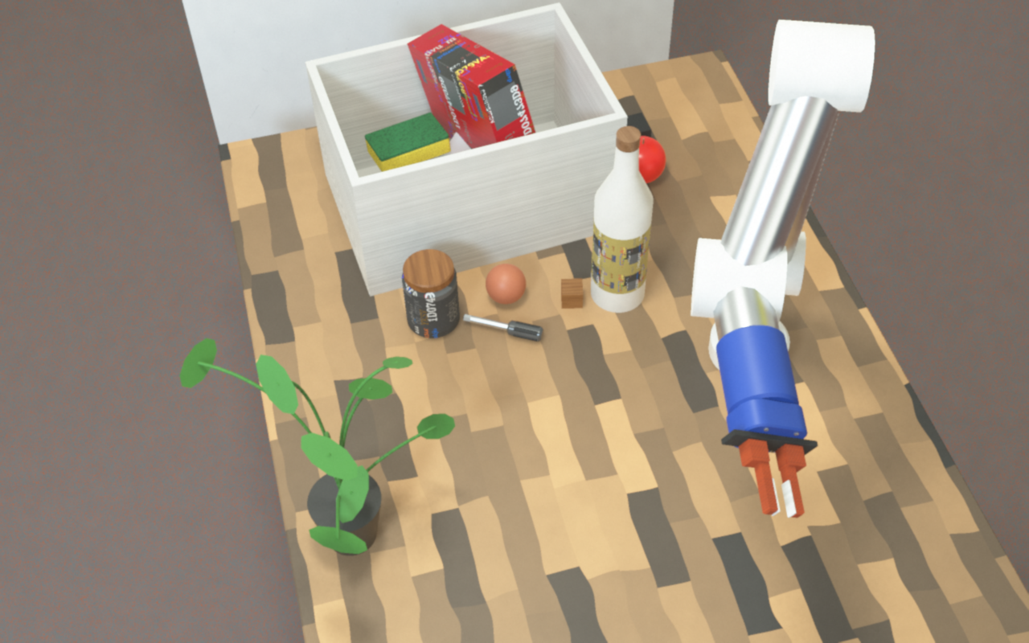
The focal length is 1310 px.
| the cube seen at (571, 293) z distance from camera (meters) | 1.8 |
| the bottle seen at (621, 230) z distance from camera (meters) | 1.7 |
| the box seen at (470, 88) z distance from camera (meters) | 1.7 |
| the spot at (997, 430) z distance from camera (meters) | 2.5 |
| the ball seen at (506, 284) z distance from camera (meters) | 1.8 |
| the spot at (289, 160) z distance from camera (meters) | 2.0 |
